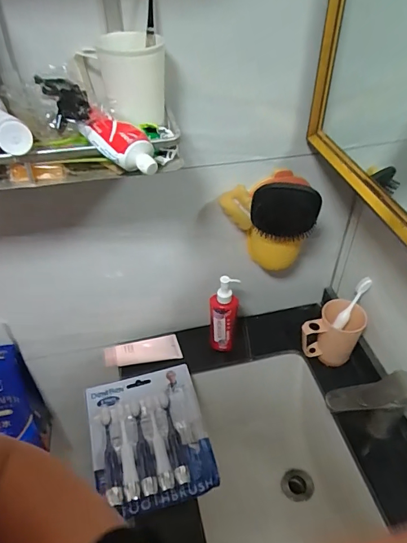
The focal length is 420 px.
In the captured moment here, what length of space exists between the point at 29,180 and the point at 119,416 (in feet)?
1.497

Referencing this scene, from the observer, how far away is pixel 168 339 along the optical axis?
86.0cm

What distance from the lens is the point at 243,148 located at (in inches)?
25.62

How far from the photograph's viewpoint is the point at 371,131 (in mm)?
700

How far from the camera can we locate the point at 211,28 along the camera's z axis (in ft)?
1.639

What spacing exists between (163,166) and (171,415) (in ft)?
1.537

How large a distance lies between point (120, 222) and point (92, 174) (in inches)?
7.06

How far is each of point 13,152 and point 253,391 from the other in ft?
2.030

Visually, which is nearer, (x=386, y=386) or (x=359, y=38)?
(x=359, y=38)

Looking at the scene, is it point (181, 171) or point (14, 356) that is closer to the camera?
point (181, 171)

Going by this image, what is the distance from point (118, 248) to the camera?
0.709 metres

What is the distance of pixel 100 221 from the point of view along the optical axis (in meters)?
0.654

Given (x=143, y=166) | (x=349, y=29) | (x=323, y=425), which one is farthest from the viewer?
(x=323, y=425)

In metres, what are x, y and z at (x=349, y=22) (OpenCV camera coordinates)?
(0.188, -0.322, 0.545)

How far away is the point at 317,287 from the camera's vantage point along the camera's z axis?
0.902m

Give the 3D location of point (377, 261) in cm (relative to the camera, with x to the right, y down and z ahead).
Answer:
(34.3, -2.1, 82.9)

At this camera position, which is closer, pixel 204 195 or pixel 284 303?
pixel 204 195

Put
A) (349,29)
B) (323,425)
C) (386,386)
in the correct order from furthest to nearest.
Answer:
(323,425), (386,386), (349,29)

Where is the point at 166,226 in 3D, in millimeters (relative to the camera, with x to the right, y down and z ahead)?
(-62, -74, 698)

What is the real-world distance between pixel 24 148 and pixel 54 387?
0.628 m

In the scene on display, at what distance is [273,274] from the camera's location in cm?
82.9

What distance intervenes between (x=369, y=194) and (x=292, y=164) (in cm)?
13.2

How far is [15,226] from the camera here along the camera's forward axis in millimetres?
641
